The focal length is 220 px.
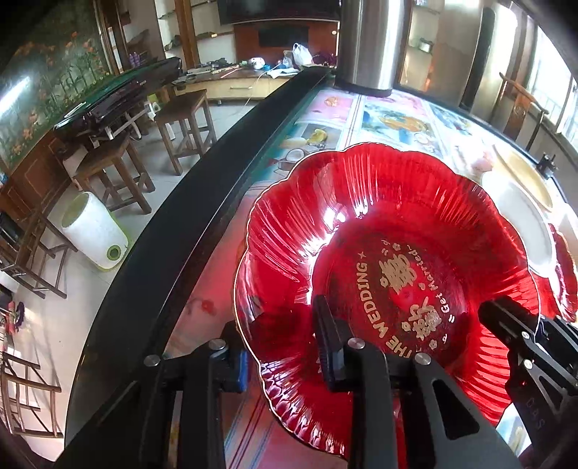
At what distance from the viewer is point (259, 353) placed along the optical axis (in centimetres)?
8.9

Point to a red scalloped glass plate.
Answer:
(390, 253)

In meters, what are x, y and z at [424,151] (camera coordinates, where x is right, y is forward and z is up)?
(0.190, 0.246, 0.129)

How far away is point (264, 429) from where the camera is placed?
10.0 cm

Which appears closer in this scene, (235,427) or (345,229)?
(235,427)

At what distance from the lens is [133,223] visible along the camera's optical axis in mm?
1142

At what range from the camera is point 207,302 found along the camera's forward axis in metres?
0.14

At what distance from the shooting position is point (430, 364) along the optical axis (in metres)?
0.06

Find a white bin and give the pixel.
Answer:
[94, 231]

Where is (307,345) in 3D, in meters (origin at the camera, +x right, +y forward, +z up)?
(0.011, 0.111, -0.054)

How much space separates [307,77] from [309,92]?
0.421ft

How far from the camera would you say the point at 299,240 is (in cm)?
13.3

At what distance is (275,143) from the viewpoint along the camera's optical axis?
236 millimetres

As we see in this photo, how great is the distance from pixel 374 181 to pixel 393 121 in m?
0.23

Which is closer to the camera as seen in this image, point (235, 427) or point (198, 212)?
point (235, 427)

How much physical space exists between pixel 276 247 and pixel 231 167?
0.14 m

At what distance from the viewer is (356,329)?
0.12 metres

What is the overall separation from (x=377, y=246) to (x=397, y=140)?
7.72 inches

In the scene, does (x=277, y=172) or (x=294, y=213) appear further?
(x=277, y=172)
